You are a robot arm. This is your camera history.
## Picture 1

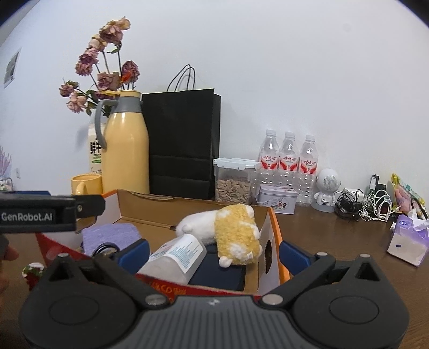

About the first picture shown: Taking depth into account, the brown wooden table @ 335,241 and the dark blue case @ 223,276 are eleven inches apart.
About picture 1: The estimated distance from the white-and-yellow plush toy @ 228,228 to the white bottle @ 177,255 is three inches.
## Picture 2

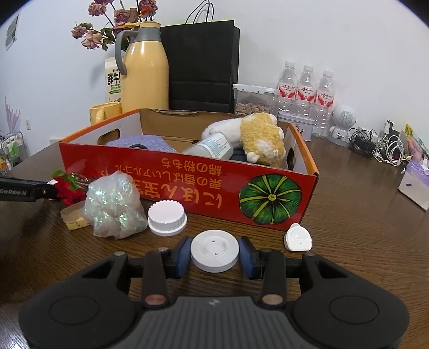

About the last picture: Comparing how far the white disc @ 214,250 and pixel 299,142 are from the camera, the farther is pixel 299,142.
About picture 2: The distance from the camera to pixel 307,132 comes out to nineteen inches.
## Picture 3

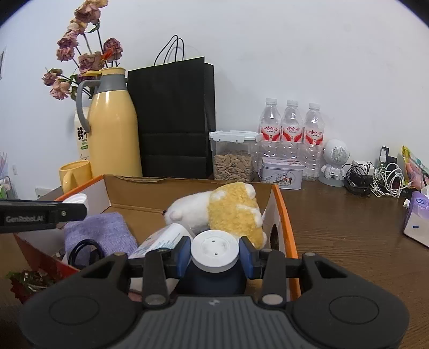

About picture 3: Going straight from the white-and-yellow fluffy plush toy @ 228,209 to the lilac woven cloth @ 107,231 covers six inches.
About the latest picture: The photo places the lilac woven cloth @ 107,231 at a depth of nine inches.
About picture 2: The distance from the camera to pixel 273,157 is nine inches.
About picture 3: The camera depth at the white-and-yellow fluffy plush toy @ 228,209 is eight inches.
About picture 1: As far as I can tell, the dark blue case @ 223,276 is nine inches from the camera.
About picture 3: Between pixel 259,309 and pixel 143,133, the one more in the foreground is pixel 259,309.
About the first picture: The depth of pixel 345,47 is seventeen inches.
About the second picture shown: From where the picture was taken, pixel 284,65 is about twenty inches away.
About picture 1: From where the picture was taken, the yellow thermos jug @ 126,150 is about eighteen inches away.
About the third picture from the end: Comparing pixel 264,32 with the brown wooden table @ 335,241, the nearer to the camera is the brown wooden table @ 335,241.
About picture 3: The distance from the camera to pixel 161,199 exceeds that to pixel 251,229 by six inches.
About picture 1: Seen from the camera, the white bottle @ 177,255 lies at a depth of eight inches.
